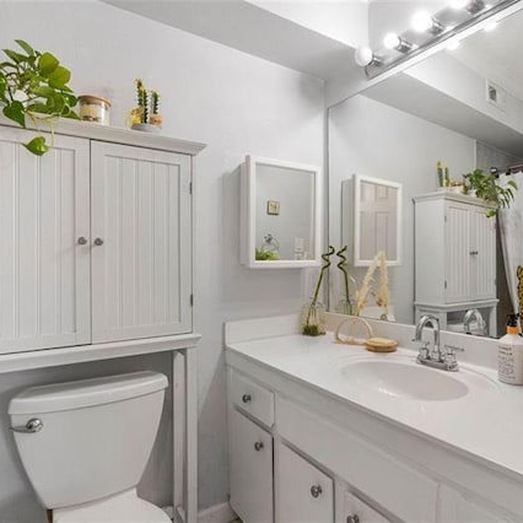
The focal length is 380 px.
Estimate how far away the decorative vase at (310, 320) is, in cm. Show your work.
Endpoints: (311, 301), (311, 336)
True span ≈ 18.1 cm
Span in the image = 336 - 301 = 35 px
Depth = focal length * true span / span in the image = 380 * 18.1 / 35 = 196.5 cm
